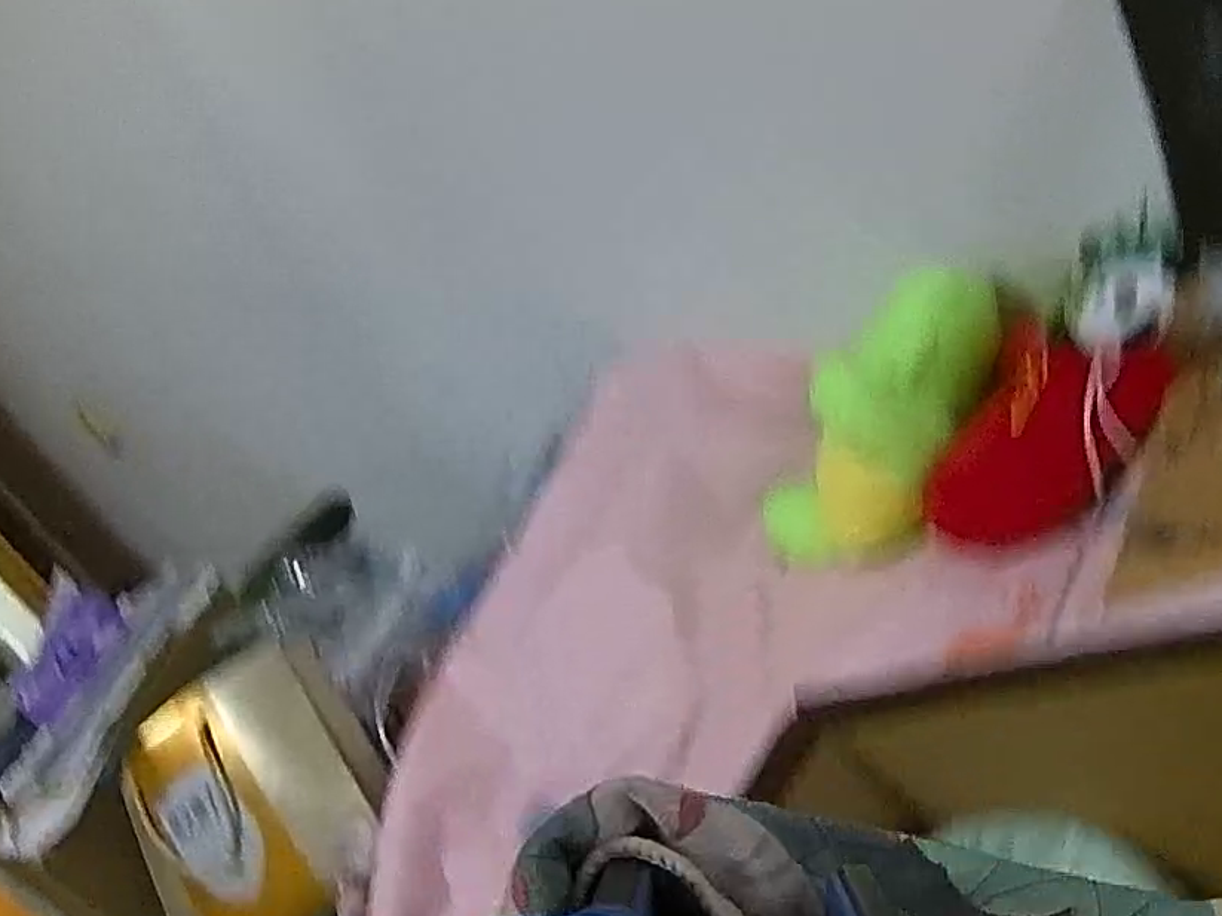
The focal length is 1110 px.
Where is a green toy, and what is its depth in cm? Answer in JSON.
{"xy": [888, 403], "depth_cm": 53.0}
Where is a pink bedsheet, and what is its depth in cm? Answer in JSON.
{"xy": [658, 631], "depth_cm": 64.2}
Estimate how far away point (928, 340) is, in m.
0.556
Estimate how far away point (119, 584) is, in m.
1.786
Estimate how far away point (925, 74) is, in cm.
54.2
